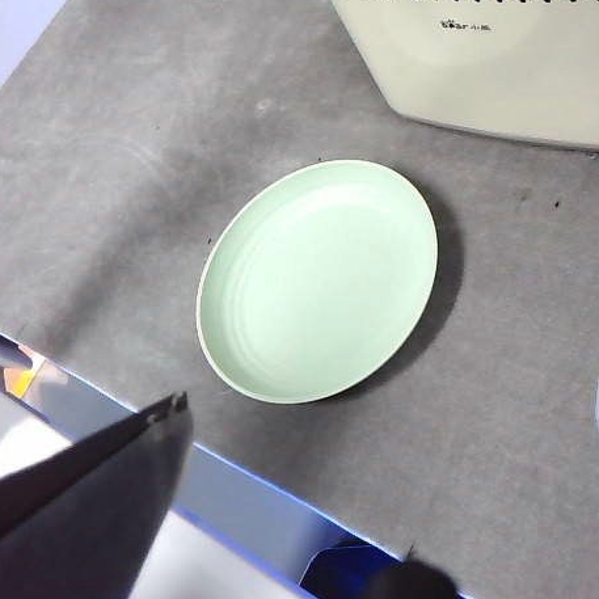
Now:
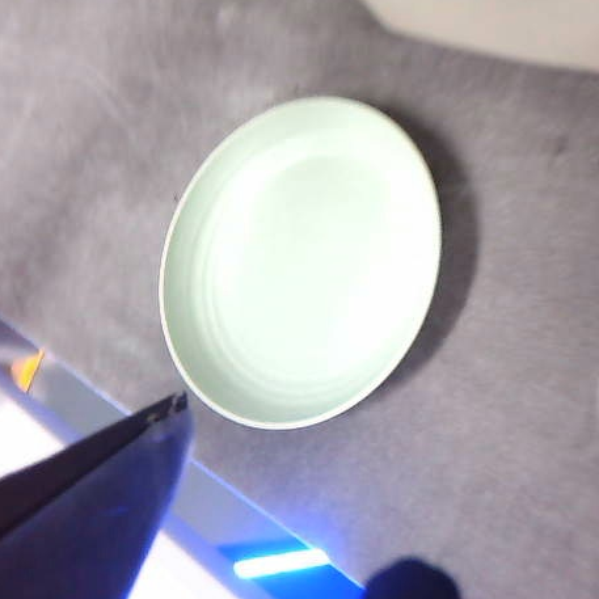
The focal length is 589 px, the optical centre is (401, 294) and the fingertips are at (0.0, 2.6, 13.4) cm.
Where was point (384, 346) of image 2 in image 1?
[385, 338]
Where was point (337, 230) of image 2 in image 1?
[352, 257]
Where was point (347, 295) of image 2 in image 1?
[358, 303]
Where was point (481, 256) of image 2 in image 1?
[465, 272]
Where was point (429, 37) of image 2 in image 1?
[429, 121]
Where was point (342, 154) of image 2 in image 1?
[358, 202]
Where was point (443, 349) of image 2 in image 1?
[436, 341]
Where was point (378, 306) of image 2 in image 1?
[383, 309]
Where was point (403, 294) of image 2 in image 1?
[405, 298]
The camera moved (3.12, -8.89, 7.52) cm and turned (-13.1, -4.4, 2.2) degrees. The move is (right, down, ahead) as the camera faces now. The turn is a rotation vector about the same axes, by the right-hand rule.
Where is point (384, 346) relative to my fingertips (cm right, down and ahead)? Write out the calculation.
Match in image 1: (385, 338)
Lens distortion: small
Without the rotation = (385, 338) rotated by (13.1, 4.4, -2.2) degrees = (430, 202)
Disparity in y = 202 - 346 = -144 px
Pixels from centre = 202 - 294 = -92 px
Depth = (focal length * move down - pixels from centre * move ahead) / disparity = (589 * (-8.89) - (-92) * 7.52) / (-144) = (-5236.21 - (-691.84)) / (-144) = -4544.37 / (-144) = 31.6 cm
Right of the camera = (x - centre x) * depth / focal length = (384 - 401) * 31.6 / 589 = -0.9 cm
Down from the camera = (y - centre y) * depth / focal length = (346 - 294) * 31.6 / 589 = 2.8 cm
Offset = (right, down, depth) - fingertips = (-0.9, 2.8, 31.6) - (0.0, 2.6, 13.4) = (-0.9, 0.2, 18.2) cm
Between the fingers? no
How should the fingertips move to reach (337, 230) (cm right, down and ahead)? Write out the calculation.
Match in image 1: (352, 257)
Lens distortion: small
Without the rotation = (352, 257) rotated by (13.1, 4.4, -2.2) degrees = (392, 119)
Disparity in y = 119 - 230 = -111 px
Pixels from centre = 119 - 294 = -175 px
Depth = (focal length * move down - pixels from centre * move ahead) / disparity = (589 * (-8.89) - (-175) * 7.52) / (-111) = (-5236.21 - (-1316)) / (-111) = -3920.21 / (-111) = 35.3 cm
Right of the camera = (x - centre x) * depth / focal length = (337 - 401) * 35.3 / 589 = -3.8 cm
Down from the camera = (y - centre y) * depth / focal length = (230 - 294) * 35.3 / 589 = -3.8 cm
Offset = (right, down, depth) - fingertips = (-3.8, -3.8, 35.3) - (0.0, 2.6, 13.4) = (-3.8, -6.4, 21.9) cm
Between the fingers? no
